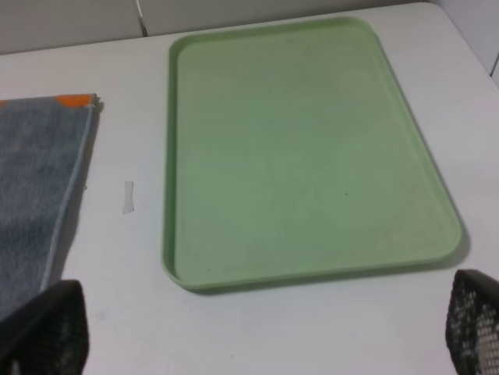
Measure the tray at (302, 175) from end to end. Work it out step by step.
True span ≈ 26.7 cm
Edge pixels: (167, 165), (419, 136)
Span in pixels = √((419 - 167)² + (165 - 136)²) = 254 px
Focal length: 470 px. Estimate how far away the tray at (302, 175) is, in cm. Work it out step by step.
Distance = focal length × true span / span in pixels = 470 × 26.7 / 254 = 49.4 cm
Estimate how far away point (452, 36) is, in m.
0.614
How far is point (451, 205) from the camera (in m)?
0.446
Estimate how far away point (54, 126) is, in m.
0.538
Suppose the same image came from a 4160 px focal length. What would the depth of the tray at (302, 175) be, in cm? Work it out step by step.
Distance = focal length × true span / span in pixels = 4160 × 26.7 / 254 = 437.3 cm
